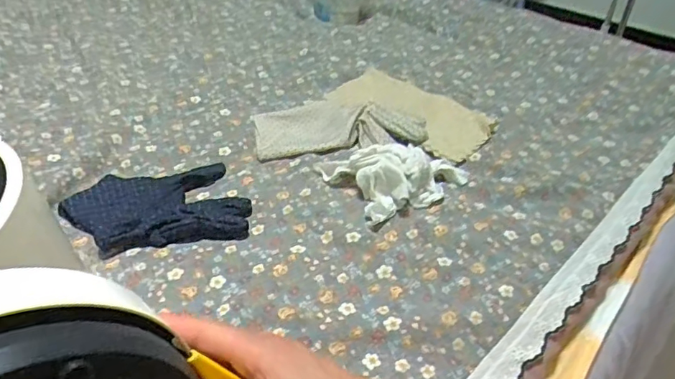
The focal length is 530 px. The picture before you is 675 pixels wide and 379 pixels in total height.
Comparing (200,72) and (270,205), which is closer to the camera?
(270,205)

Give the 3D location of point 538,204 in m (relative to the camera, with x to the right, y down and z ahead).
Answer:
(0.185, 0.014, 0.486)

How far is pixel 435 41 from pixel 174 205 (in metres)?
0.458

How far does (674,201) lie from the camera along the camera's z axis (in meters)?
0.541

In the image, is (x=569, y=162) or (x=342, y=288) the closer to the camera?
(x=342, y=288)

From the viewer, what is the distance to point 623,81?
0.638 m

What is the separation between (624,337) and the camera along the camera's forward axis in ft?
1.525

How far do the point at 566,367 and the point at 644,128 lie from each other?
1.002 ft

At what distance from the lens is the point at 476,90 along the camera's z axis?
0.625 metres

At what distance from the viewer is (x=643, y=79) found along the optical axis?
0.631 meters

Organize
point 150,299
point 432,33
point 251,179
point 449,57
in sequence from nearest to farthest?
point 150,299, point 251,179, point 449,57, point 432,33

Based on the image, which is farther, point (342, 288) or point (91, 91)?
point (91, 91)

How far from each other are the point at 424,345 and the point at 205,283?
0.174 meters

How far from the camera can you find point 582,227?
477 millimetres

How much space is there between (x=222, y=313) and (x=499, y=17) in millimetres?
620

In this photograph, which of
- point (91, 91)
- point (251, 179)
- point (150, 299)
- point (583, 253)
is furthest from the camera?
point (91, 91)

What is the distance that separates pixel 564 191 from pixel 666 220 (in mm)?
119

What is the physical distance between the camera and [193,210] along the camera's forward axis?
457mm

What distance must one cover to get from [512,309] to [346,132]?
0.793ft

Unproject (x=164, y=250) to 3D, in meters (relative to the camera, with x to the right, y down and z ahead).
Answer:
(-0.143, 0.050, 0.436)

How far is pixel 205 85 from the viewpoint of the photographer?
652mm

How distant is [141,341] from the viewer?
0.233 meters

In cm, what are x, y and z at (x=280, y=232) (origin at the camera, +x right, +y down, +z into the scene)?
(-4.9, 3.7, 45.5)
